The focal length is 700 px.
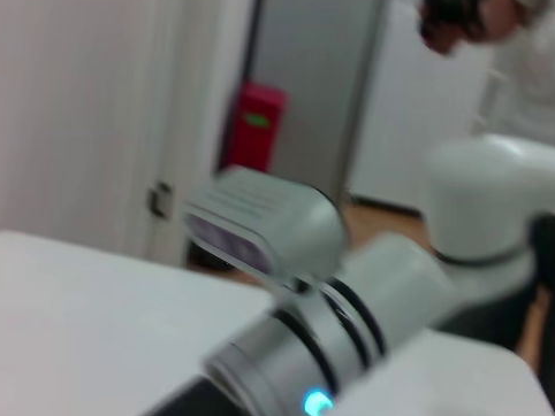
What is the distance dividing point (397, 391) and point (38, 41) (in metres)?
0.514

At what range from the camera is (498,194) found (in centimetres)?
42.5

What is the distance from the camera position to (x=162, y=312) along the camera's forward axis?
66.8 cm

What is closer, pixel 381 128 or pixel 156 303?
pixel 156 303

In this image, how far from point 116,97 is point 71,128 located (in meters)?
0.198

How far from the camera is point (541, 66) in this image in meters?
1.150

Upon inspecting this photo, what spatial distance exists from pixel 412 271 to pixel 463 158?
7.5 centimetres

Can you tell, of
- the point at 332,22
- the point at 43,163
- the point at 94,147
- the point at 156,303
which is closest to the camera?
the point at 156,303

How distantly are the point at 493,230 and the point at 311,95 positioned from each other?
106.71 inches

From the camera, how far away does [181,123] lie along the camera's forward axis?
220.8cm

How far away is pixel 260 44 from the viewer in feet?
9.859

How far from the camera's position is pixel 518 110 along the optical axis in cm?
121.3

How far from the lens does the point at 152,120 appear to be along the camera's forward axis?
1399mm

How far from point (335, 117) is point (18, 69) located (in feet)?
8.171

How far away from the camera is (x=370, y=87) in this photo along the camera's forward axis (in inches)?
123.68

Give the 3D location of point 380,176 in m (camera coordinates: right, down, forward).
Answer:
(0.492, -0.153, 3.393)

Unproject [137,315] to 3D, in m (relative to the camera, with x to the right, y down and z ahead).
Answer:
(-0.131, 0.101, 0.652)

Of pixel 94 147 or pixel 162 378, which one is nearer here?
pixel 162 378

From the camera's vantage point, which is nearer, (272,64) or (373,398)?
(373,398)

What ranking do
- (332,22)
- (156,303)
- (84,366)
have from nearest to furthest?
(84,366), (156,303), (332,22)

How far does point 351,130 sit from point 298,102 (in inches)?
10.63

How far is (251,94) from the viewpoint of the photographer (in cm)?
287.5

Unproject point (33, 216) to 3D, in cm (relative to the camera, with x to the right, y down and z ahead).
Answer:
(-30.2, 1.1, 85.9)
